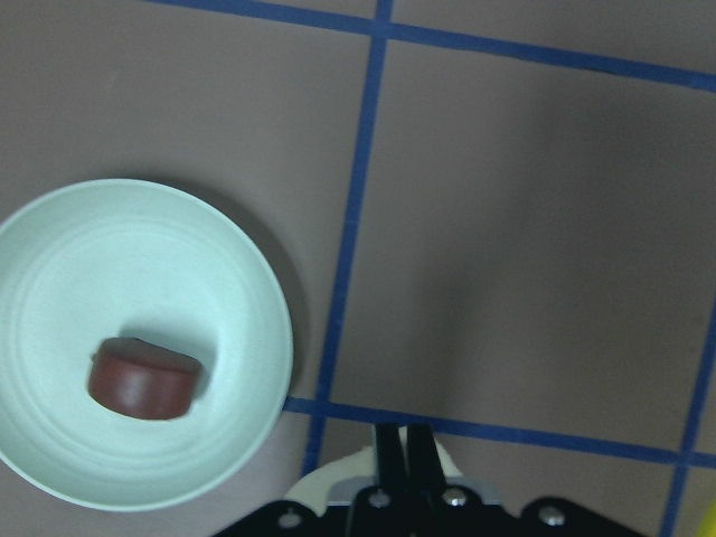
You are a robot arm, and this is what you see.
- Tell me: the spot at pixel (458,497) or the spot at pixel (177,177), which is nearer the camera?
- the spot at pixel (458,497)
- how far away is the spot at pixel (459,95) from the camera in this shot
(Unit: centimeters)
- about 31.9 cm
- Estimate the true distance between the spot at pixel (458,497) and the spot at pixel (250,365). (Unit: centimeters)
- about 23.3 cm
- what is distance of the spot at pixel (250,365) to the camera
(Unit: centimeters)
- about 32.7 cm
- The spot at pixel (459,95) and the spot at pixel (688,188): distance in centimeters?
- about 15.7 cm
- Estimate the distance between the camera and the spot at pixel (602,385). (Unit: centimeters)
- about 33.6 cm
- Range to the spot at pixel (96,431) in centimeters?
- about 33.0 cm
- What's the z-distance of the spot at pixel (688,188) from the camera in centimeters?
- about 32.5 cm
